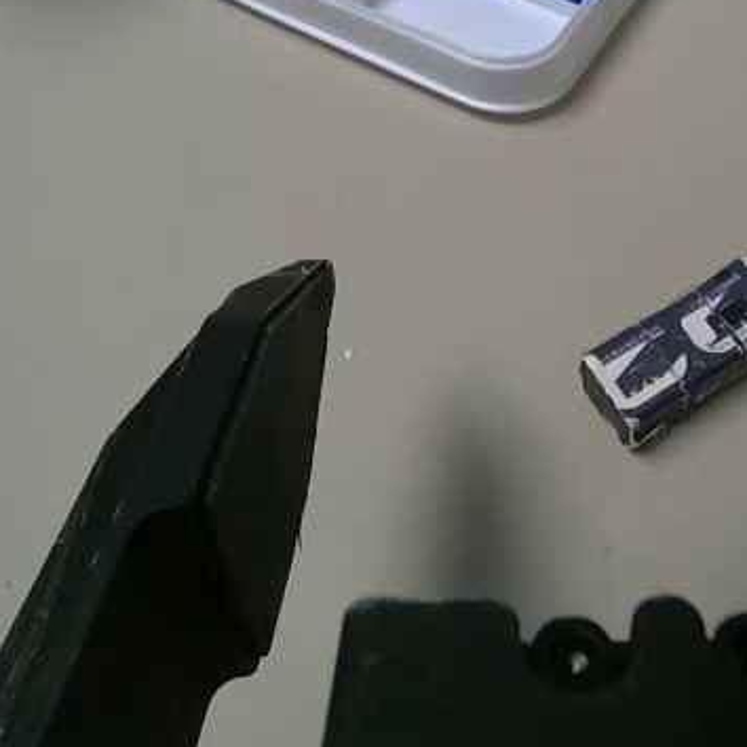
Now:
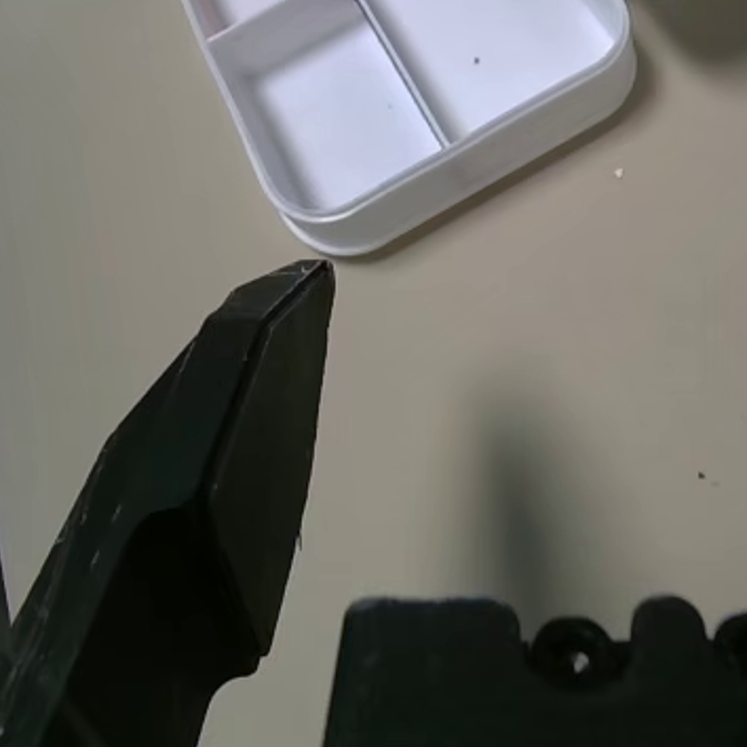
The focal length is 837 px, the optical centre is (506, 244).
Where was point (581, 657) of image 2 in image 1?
on the gripper
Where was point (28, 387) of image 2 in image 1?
out of view
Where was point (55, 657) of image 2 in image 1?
on the gripper
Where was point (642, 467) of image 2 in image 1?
hidden
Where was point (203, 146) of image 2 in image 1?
out of view
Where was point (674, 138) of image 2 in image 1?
[400, 316]
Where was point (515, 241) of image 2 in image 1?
hidden
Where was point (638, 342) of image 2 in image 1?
[362, 549]
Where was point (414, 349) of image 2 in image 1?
hidden
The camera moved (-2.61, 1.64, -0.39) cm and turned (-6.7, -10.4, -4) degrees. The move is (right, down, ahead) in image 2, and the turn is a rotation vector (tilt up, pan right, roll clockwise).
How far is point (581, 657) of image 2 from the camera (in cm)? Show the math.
Same point in image 1: it moves with the camera, so can't triangulate
Depth ≈ 6.2 cm
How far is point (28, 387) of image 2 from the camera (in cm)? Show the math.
Same point in image 1: out of view, so can't triangulate
Depth ≈ 18.2 cm
